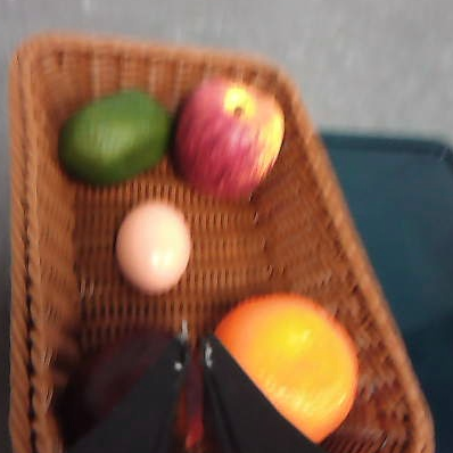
In standard image coordinates, is the x value of the egg @ (154, 235) greater than half the image width?
Answer: no
In the camera image, which one lacks the other on its right side: the green fruit @ (115, 138) or the apple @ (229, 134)?
Answer: the apple
Suppose a bug flipped the camera feed horizontally. Would the egg @ (154, 235) then show up to the right or left of the apple?
Answer: right
If the image were rotated a full 360 degrees, which side would the green fruit @ (115, 138) be on, right or left?
Answer: left
Suppose the image is rotated 180 degrees. Which of the orange @ (293, 348) or the apple would end up nearer the top edge?
Answer: the orange
